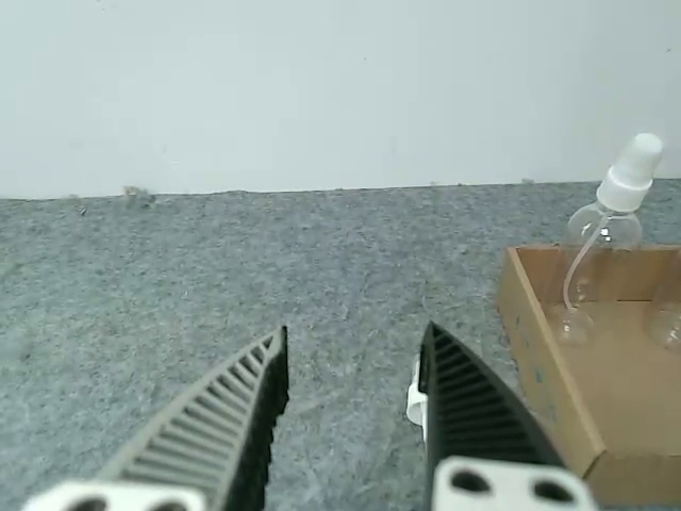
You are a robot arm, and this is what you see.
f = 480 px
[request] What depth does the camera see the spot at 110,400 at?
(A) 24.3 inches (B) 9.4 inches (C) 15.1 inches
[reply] (C)
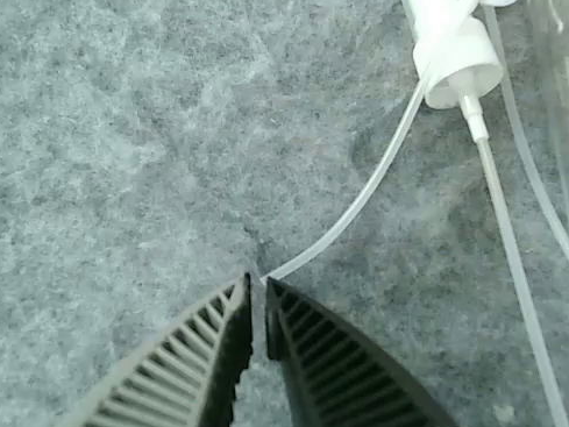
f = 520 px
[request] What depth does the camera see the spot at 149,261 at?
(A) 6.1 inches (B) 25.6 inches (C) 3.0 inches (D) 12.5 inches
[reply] (A)
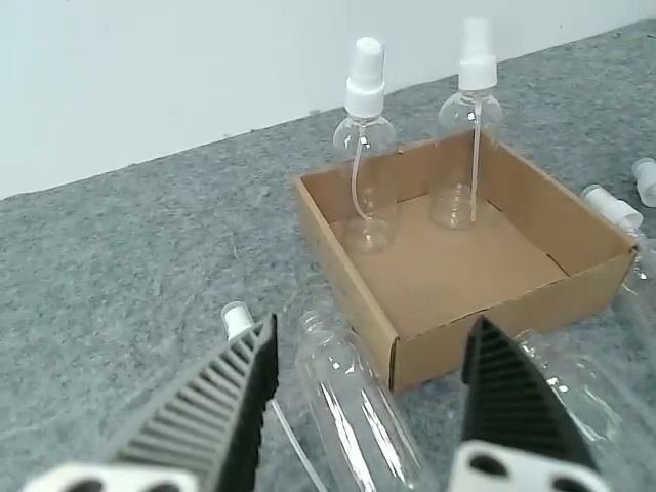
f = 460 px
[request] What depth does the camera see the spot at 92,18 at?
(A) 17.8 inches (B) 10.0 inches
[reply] (A)
